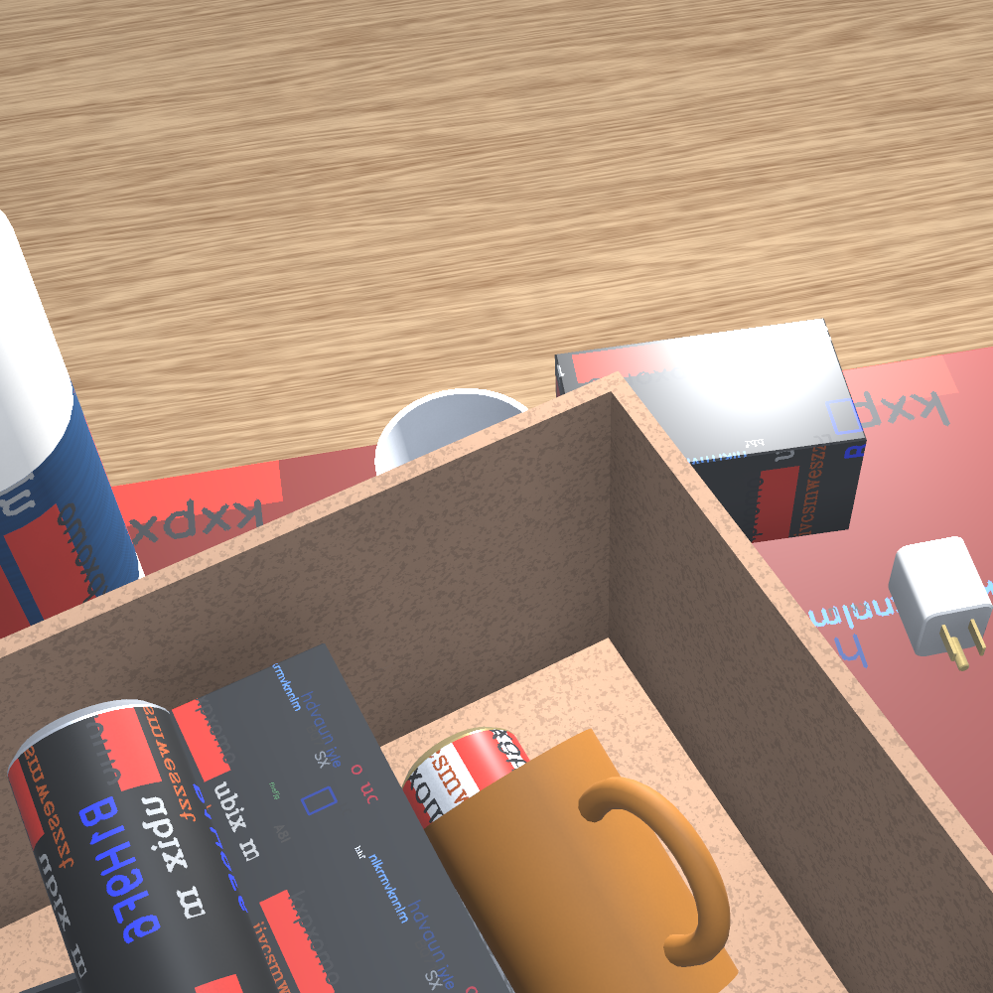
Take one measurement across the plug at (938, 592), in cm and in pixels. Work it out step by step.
Actual span ≈ 5.6 cm
Edge pixels: (918, 543), (969, 667)
Apparent span = √((969 - 918)² + (667 - 543)²) = 134 px
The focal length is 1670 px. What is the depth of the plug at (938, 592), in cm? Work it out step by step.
Depth = focal length × actual span / apparent span = 1670 × 5.6 / 134 = 69.8 cm
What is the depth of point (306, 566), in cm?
59.5
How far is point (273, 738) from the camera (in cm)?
57.0
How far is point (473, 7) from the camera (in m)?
2.14
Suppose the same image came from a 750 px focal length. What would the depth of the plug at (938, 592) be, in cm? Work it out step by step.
Depth = focal length × actual span / apparent span = 750 × 5.6 / 134 = 31.3 cm
